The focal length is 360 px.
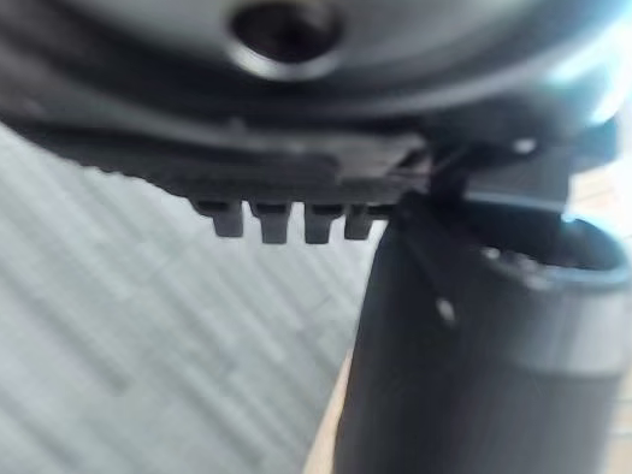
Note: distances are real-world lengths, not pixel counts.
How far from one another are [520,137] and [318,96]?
29 mm

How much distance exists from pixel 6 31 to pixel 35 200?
72.0 centimetres

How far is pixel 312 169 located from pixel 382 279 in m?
0.022

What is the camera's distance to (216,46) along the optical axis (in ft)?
0.151

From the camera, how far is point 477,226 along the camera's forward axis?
52 millimetres

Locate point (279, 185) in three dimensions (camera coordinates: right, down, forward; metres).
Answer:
(-0.007, -0.010, 0.072)

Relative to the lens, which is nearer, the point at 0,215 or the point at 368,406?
the point at 368,406

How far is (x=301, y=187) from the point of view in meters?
0.071

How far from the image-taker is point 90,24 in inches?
1.74

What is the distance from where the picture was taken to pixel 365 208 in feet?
0.331

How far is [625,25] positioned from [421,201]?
0.030m

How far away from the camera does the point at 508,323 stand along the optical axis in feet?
0.148

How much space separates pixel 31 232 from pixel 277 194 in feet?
2.273

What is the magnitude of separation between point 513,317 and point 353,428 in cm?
3.5

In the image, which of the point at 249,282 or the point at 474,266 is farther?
the point at 249,282

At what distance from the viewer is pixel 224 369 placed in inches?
30.86

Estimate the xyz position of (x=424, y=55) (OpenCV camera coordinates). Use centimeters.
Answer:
(1.3, -2.2, 4.5)

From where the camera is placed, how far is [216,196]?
8.2 centimetres

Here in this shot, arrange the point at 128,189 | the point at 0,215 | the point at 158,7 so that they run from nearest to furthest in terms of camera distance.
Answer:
the point at 158,7, the point at 0,215, the point at 128,189

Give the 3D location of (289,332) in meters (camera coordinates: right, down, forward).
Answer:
(-0.071, 0.260, 0.959)

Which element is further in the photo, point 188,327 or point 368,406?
point 188,327

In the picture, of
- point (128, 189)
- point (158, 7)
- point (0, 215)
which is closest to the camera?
point (158, 7)

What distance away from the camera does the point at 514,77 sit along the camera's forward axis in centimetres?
4.5
